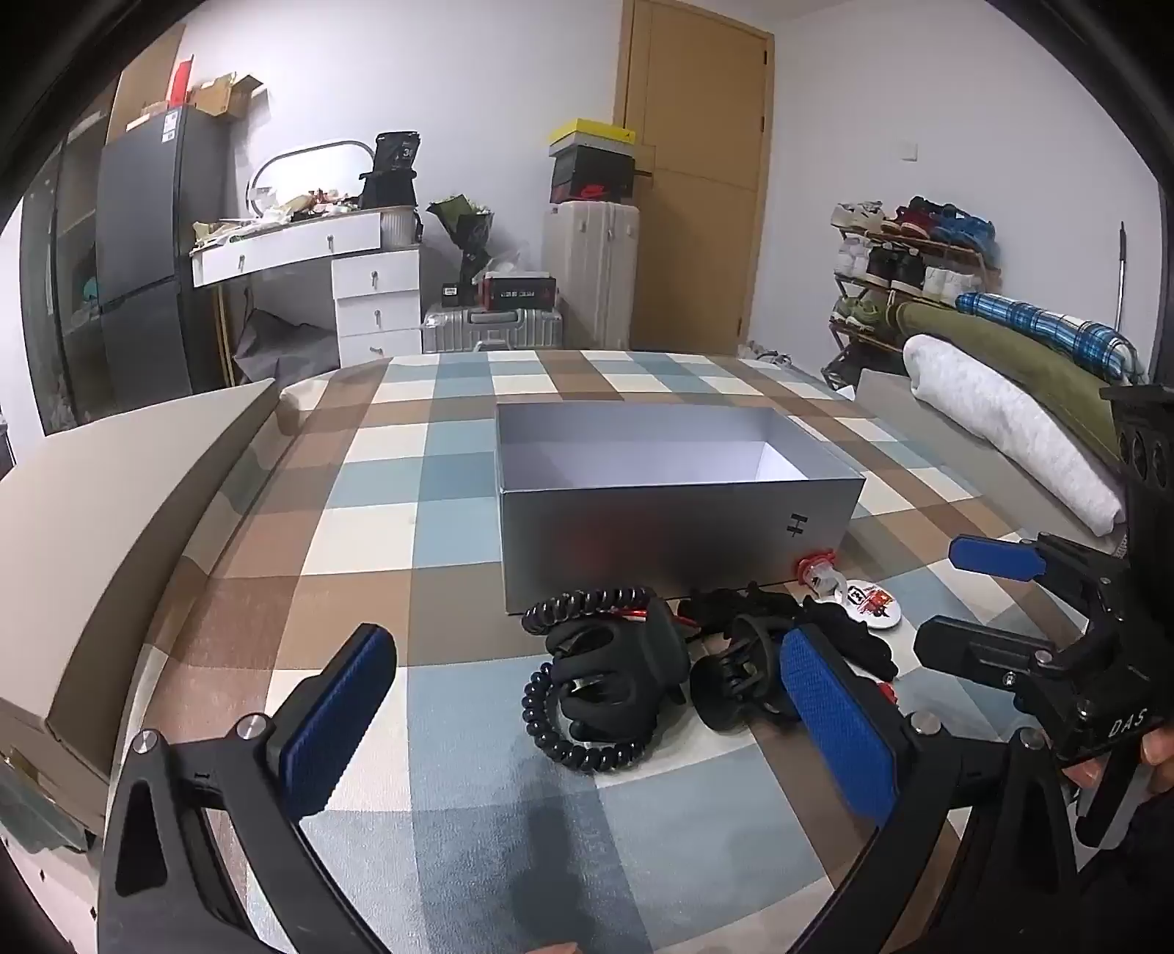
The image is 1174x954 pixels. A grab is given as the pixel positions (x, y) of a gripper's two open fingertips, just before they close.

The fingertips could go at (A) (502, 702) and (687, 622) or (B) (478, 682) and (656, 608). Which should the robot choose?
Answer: A

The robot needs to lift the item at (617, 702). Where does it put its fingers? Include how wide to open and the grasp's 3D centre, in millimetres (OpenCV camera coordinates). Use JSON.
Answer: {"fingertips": [[522, 692], [694, 674]], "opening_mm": 64, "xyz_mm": [9, 66, 154]}

